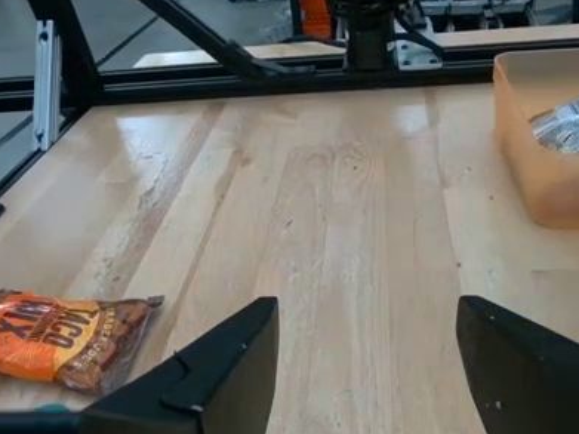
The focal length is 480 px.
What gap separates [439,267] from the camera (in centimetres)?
32.4

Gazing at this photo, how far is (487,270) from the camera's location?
31.5 cm

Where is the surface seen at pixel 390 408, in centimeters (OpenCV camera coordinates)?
(5.4, 10.2, 24.8)

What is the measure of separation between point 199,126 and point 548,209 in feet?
1.225

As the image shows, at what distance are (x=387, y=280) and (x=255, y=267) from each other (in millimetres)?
96

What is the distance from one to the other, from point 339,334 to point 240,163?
0.232 meters

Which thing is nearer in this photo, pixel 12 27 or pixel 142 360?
pixel 142 360

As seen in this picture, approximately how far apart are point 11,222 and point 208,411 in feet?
1.485

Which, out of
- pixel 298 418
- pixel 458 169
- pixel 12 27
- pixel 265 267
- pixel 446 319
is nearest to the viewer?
pixel 298 418

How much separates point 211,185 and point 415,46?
1.020 feet

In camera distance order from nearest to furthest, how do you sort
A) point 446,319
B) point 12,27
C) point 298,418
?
1. point 298,418
2. point 446,319
3. point 12,27

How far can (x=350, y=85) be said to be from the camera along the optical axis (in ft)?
1.869

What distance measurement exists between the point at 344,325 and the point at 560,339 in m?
0.225

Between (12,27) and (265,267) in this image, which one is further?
(12,27)

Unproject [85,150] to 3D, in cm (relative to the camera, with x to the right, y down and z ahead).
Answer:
(-22.2, -7.2, 53.9)

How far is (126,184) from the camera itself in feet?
1.542

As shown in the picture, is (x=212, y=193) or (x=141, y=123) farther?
(x=141, y=123)

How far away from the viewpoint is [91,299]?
13.70 inches

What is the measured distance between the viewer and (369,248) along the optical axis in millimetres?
350

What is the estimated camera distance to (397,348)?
277 millimetres

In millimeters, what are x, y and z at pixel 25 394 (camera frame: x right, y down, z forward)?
(-157, 106, 291)

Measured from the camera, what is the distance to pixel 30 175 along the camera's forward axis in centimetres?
51.2

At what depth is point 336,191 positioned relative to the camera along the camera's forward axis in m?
0.413
